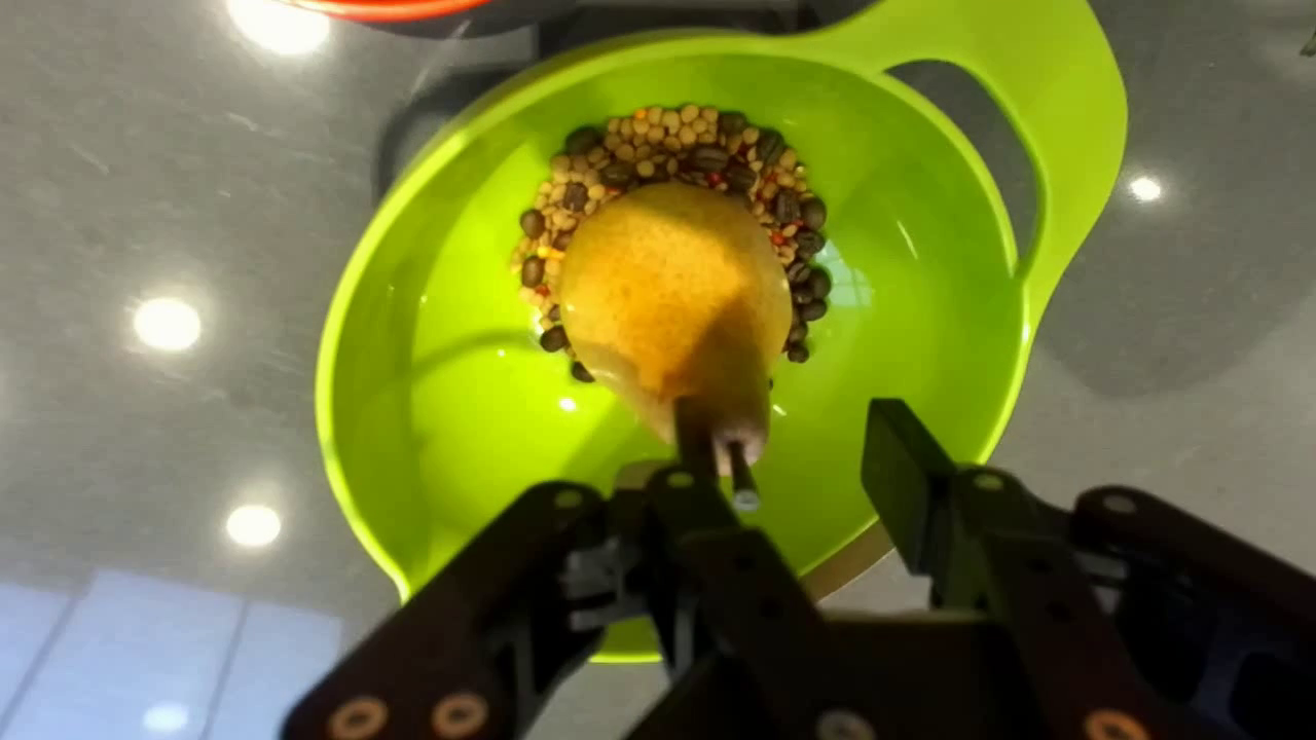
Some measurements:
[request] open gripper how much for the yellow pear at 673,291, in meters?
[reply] 0.064 meters
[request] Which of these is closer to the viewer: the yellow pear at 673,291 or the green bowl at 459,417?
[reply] The yellow pear
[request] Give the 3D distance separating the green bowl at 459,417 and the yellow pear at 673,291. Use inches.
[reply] 3.9 inches
